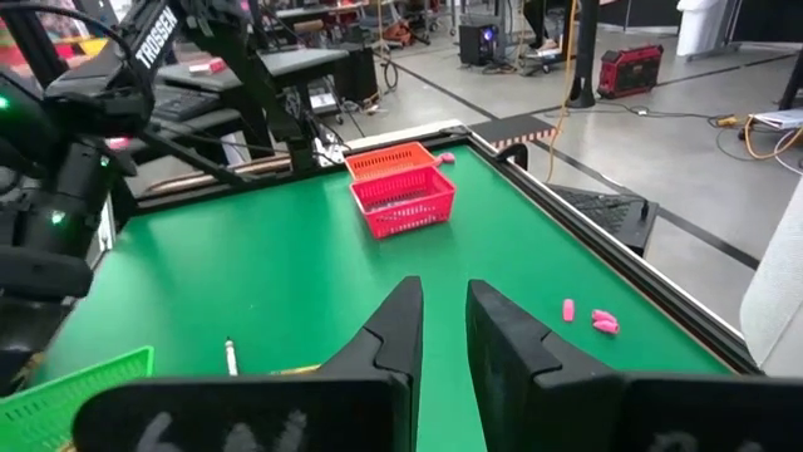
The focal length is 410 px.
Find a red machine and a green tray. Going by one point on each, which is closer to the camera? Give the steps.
Red machine: at (629, 70), depth ≈ 339.4 cm
Green tray: at (38, 412), depth ≈ 39.8 cm
Compare the depths: 39.8 < 339.4
Answer: green tray
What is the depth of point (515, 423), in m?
0.068
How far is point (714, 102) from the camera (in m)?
3.153
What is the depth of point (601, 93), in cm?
354.6
